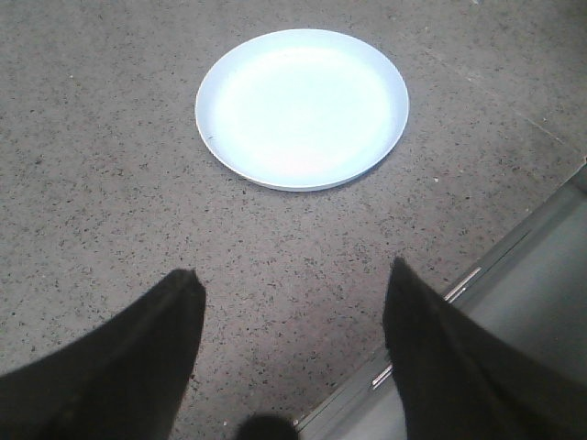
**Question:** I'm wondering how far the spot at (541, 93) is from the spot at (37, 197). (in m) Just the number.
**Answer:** 0.445

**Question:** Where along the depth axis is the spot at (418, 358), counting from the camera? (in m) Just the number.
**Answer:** 0.098

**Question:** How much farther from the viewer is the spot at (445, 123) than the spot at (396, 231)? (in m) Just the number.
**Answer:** 0.054

